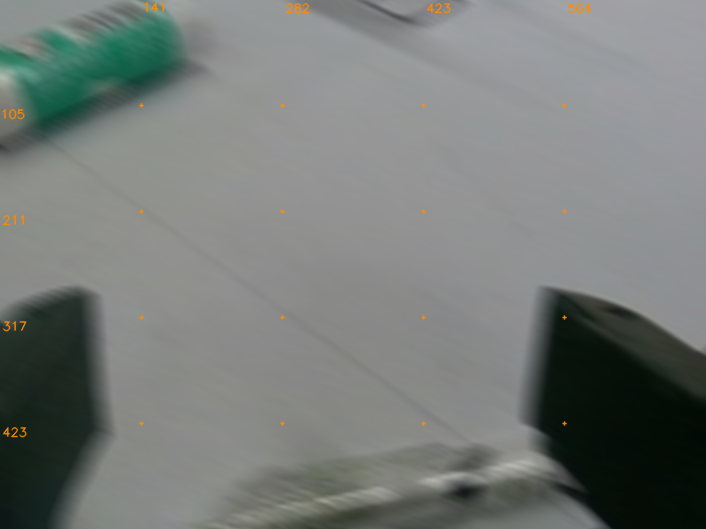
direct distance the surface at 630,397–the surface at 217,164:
14.5 centimetres
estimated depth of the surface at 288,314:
16.3 centimetres
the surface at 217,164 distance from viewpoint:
19.8 centimetres
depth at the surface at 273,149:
20.7 centimetres
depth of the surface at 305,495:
12.5 centimetres
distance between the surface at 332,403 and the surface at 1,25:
20.2 centimetres
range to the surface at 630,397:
8.4 centimetres
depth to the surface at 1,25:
23.6 centimetres
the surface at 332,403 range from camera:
14.8 centimetres
